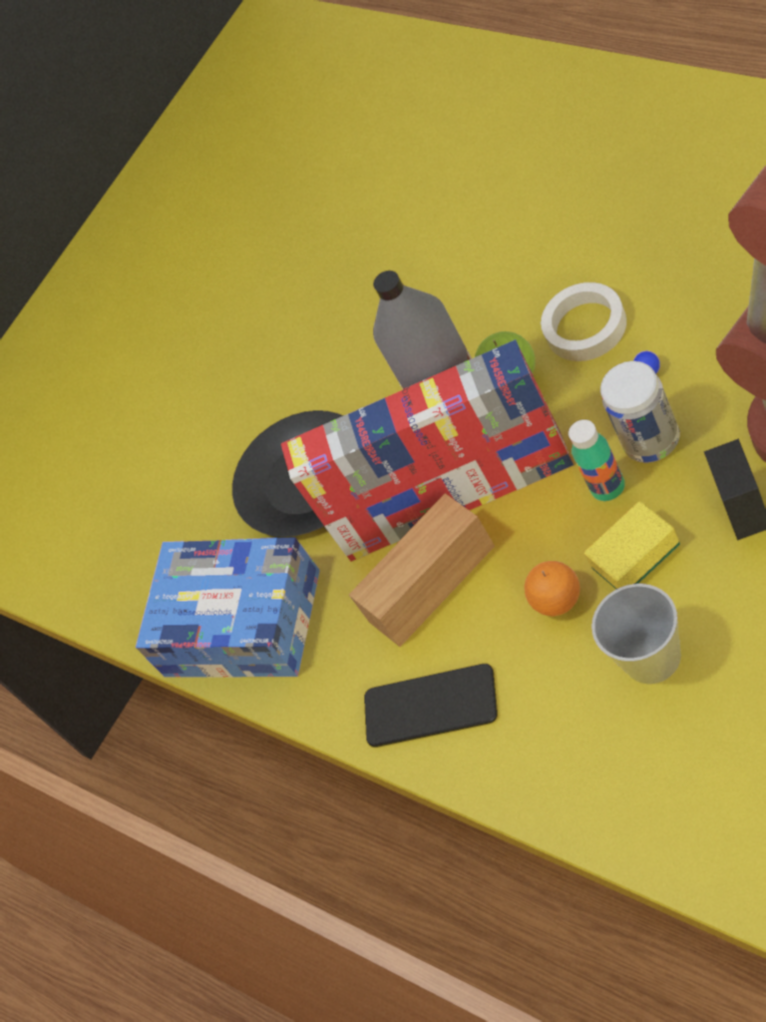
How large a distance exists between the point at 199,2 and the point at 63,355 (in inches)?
23.93

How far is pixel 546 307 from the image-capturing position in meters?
2.310

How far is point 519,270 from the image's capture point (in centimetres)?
238.9

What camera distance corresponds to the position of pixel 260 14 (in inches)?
111.82

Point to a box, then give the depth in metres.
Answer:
(428, 450), 2.111 metres

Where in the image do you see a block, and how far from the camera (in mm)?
(422, 570), 2112 mm

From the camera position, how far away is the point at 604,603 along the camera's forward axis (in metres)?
1.992

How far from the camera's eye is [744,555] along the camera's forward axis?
6.751ft

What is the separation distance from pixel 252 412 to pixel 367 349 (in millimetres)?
171

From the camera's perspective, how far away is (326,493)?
212.5cm

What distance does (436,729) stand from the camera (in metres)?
2.068

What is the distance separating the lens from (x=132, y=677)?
313.0cm

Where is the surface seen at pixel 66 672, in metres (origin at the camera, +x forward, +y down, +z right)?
(2.987, 0.260, -0.510)

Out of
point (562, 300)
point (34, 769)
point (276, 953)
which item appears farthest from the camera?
point (562, 300)

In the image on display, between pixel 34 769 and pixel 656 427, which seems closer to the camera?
pixel 34 769

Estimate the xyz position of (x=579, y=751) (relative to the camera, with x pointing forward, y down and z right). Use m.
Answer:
(2.002, 0.259, 0.213)

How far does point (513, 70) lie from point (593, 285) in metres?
0.446

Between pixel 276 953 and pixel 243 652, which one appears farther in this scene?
pixel 243 652

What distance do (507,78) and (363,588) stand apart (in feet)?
2.787
